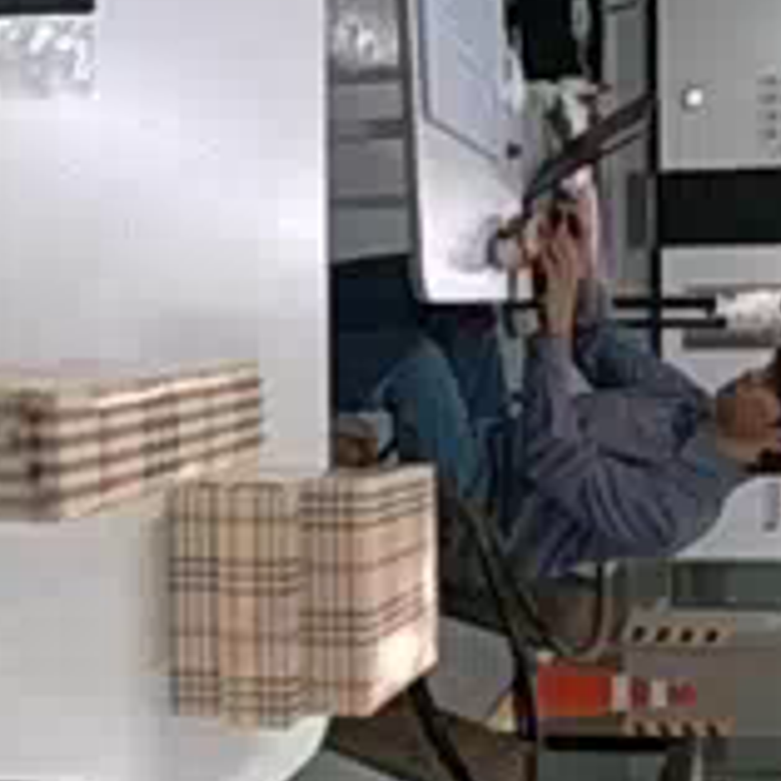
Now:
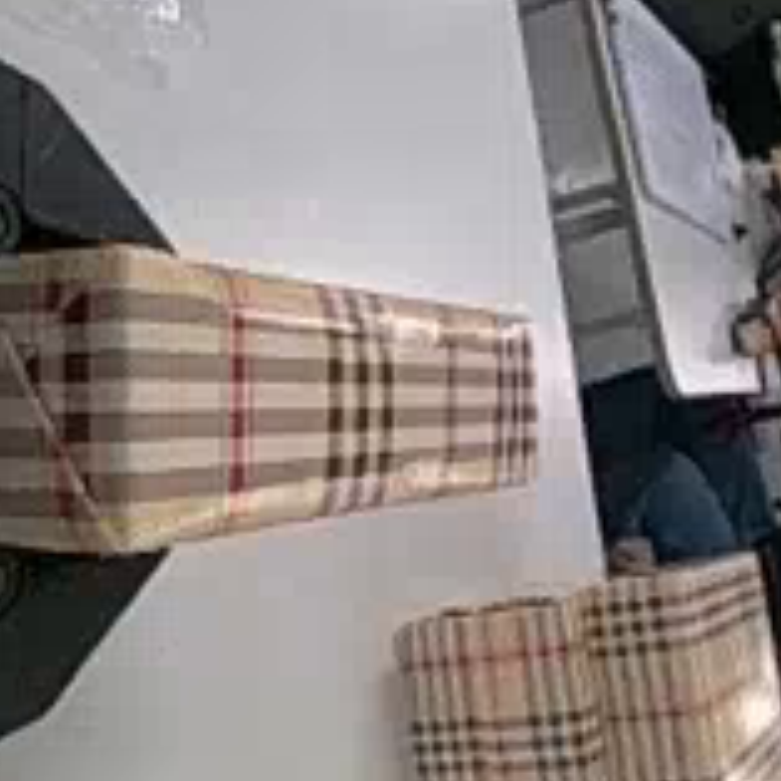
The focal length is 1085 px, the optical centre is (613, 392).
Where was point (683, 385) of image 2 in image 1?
[432, 291]
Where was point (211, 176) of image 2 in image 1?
[74, 165]
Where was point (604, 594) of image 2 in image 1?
[315, 486]
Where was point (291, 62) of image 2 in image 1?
[137, 67]
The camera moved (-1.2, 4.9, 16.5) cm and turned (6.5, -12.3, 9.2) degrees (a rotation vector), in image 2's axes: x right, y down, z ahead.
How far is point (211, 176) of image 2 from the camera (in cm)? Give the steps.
In image 1: (74, 165)
Lens distortion: small
Corrected for the turn = (74, 165) rotated by (-6.5, 12.3, -9.2) degrees = (328, 367)
Disparity in y = 367 - 176 = 191 px
Pixels from centre = 367 - 392 = -25 px
Depth = (focal length × move down - pixels from centre × move ahead) / disparity = (1085 × 4.9 - (-25) × 16.5) / 191 = (5316.5 - (-412.5)) / 191 = 5729 / 191 = 30.0 cm
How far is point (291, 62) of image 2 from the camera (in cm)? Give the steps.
In image 1: (137, 67)
Lens distortion: small
Corrected for the turn = (137, 67) rotated by (-6.5, 12.3, -9.2) degrees = (370, 269)
Disparity in y = 269 - 62 = 207 px
Pixels from centre = 269 - 392 = -123 px
Depth = (focal length × move down - pixels from centre × move ahead) / disparity = (1085 × 4.9 - (-123) × 16.5) / 207 = (5316.5 - (-2029.5)) / 207 = 7346 / 207 = 35.5 cm
